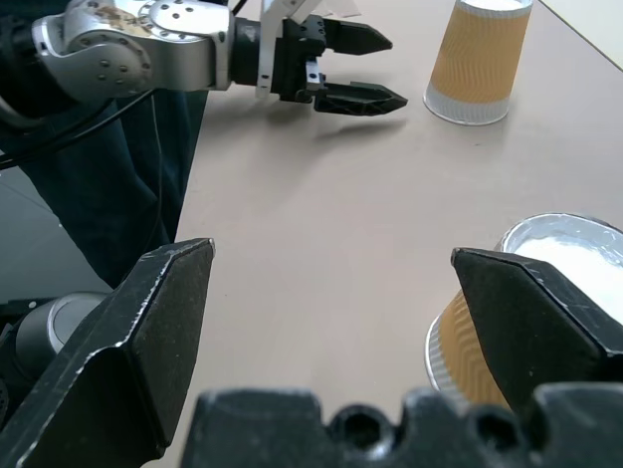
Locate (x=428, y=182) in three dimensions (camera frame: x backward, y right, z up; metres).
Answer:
(-0.276, 0.082, 0.036)

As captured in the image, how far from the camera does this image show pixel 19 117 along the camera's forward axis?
0.905ft

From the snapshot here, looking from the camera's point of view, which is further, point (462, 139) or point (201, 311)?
point (462, 139)

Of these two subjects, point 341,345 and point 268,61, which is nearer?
point 341,345

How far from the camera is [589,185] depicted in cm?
26.7

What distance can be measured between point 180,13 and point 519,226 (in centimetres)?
26.1

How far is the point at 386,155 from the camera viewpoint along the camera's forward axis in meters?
0.298

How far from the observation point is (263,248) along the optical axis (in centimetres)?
24.4

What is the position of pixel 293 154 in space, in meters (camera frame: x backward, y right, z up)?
(-0.303, -0.014, 0.061)

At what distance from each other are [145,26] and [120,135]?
405 millimetres

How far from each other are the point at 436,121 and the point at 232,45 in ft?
0.563

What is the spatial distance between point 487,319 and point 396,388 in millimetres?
110

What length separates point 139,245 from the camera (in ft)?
2.528

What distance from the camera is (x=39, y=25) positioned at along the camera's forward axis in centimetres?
25.4

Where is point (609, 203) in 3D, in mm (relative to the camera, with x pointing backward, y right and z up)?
(-255, 193, 20)

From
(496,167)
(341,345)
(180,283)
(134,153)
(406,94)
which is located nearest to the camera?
(180,283)

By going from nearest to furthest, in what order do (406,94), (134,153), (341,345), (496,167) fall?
(341,345) < (496,167) < (406,94) < (134,153)

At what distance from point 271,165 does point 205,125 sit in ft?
0.250

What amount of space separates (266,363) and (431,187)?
16.3 cm

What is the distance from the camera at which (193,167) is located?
0.291 m

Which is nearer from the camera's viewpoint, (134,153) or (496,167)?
(496,167)

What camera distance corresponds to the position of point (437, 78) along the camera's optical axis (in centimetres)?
31.4

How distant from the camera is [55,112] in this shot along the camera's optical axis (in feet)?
0.939
